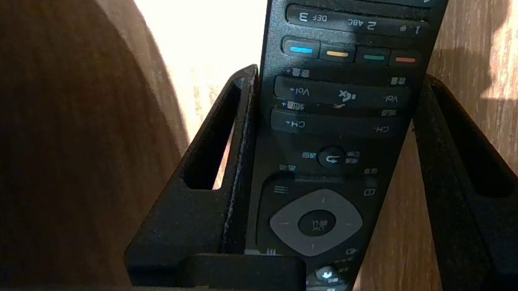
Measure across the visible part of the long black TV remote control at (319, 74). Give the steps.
Physical size ≈ 4.6 cm
Endpoints: (261, 67), (420, 88)
Apparent size = √((420 − 261)² + (88 − 67)²) = 160 px
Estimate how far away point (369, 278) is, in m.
0.188
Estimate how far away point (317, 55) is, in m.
0.103
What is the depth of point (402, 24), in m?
0.101
